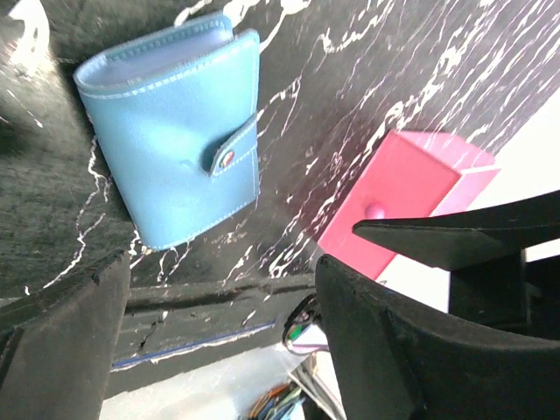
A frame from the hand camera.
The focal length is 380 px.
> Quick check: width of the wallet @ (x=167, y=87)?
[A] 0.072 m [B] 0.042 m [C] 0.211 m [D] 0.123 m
A
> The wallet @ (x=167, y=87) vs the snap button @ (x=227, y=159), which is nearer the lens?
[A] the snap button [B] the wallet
B
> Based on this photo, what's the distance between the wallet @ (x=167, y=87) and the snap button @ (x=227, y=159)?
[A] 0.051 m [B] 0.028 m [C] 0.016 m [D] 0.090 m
A
